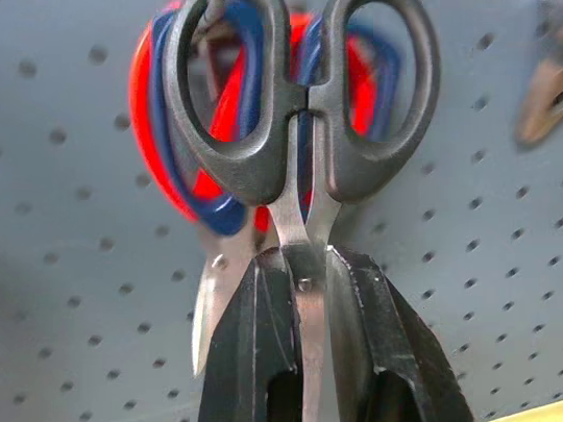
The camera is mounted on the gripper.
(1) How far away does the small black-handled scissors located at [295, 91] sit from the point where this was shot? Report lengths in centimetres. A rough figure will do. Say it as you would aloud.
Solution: nine centimetres
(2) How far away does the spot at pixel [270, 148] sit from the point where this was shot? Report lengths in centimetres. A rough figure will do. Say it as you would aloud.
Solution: nine centimetres
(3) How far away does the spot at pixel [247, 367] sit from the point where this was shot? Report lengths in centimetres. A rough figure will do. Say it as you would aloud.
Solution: six centimetres
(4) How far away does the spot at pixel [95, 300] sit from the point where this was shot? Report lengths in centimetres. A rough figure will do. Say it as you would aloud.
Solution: nineteen centimetres
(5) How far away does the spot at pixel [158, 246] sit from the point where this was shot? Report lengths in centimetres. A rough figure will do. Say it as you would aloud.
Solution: eighteen centimetres
